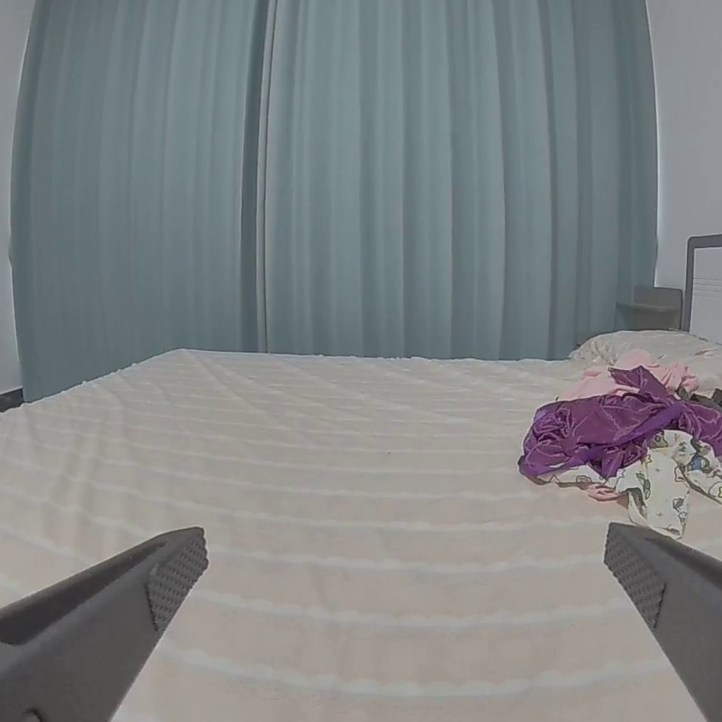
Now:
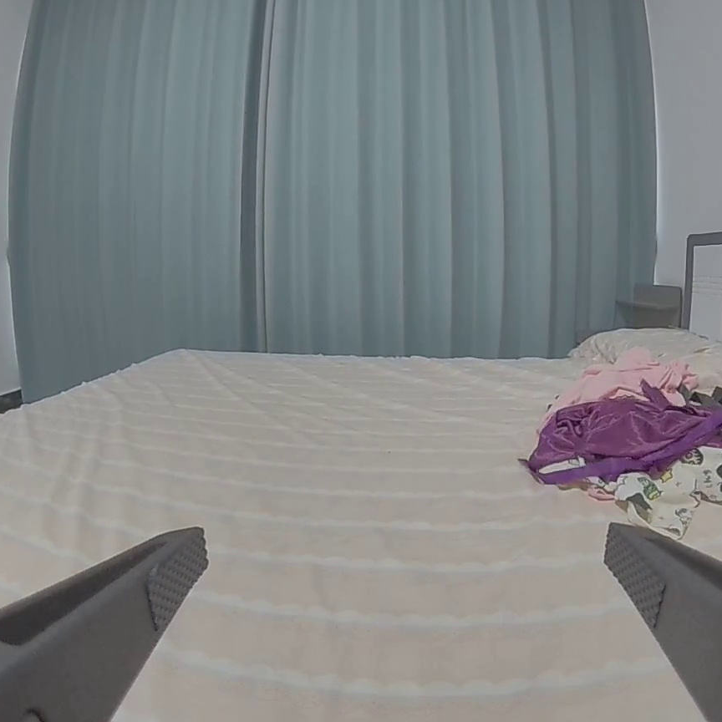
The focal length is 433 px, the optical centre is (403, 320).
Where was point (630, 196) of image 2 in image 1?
[631, 198]
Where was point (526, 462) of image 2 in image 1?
[523, 461]
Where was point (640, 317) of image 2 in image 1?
[640, 319]
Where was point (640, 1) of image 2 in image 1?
[641, 3]
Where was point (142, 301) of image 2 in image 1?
[143, 301]
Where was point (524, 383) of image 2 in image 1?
[524, 385]
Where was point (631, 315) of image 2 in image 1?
[631, 317]
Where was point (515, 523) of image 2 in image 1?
[514, 524]
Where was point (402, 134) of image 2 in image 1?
[403, 136]
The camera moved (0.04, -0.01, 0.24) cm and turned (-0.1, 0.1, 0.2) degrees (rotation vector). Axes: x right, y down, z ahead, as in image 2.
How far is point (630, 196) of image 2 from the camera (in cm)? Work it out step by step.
Match in image 1: (631, 198)
Lens distortion: too large to triangulate
Depth by eye ≈ 175.8 cm
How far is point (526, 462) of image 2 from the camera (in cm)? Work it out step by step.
Match in image 1: (523, 461)
Lens distortion: too large to triangulate
Depth by eye ≈ 66.1 cm
